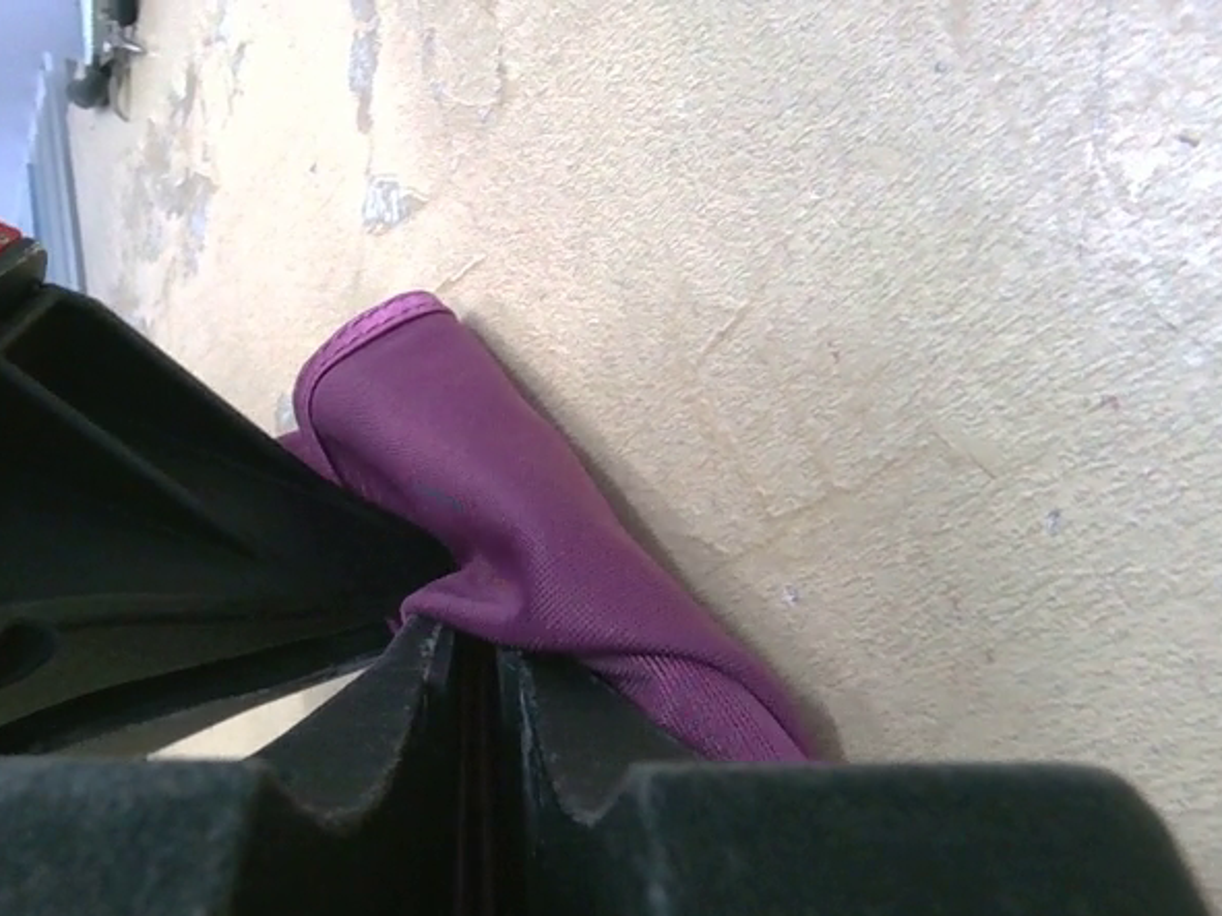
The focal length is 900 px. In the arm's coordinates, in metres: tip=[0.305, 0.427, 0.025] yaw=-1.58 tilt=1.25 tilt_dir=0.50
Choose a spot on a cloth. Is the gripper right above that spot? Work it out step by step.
Cloth: pixel (422, 433)
Spot straight below the gripper: (476, 602)
Gap right in the image ~ 0.004 m
Gap up in the image ~ 0.027 m
Image right, in the arm's axes = (cos(yaw), sin(yaw)) = (cos(-1.58), sin(-1.58)) = (-0.009, -1.000)
Image up, in the arm's axes = (-sin(yaw), cos(yaw)) = (1.000, -0.009)
Move = gap right * image right + gap up * image up = 0.004 * (-0.009, -1.000) + 0.027 * (1.000, -0.009) = (0.027, -0.004) m
Goal = tip + move = (0.305, 0.427) + (0.027, -0.004) = (0.332, 0.423) m
Length of the move = sqrt(0.027**2 + (-0.004)**2) = 0.027 m
Lined up (within 0.02 m)? 0.027 >= 0.02, so no
